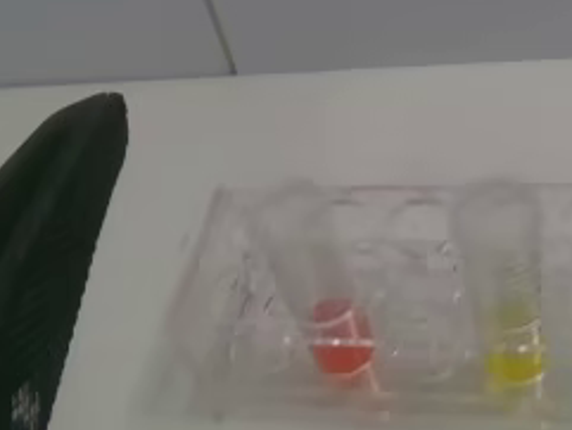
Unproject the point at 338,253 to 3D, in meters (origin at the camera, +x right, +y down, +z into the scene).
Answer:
(0.023, 0.016, 0.335)

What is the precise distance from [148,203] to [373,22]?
0.599 feet

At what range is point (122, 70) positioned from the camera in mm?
569

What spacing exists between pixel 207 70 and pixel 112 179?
1.458ft

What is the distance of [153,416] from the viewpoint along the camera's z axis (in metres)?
0.38

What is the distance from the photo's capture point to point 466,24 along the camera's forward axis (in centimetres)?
47.3

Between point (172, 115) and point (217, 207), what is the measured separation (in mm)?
106

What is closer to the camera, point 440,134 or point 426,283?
point 426,283

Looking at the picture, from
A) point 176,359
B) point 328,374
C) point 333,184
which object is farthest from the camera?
point 333,184

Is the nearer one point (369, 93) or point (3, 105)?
point (369, 93)

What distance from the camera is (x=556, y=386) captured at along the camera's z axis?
335mm

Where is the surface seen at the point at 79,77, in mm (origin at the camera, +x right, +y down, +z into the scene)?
(-153, -103, 582)

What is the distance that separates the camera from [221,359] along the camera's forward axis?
39.1cm

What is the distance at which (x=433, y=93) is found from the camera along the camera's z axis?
48.6 centimetres

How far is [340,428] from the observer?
350mm

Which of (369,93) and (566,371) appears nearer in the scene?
(566,371)

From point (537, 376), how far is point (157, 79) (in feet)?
1.19

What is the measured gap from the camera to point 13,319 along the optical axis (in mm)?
86

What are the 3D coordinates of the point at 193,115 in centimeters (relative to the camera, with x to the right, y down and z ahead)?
(-6.2, -6.9, 53.1)

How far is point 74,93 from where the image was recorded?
58.3 cm

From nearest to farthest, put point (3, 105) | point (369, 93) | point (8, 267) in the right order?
1. point (8, 267)
2. point (369, 93)
3. point (3, 105)

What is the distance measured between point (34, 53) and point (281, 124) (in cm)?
20.6

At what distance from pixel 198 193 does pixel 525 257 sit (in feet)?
0.85
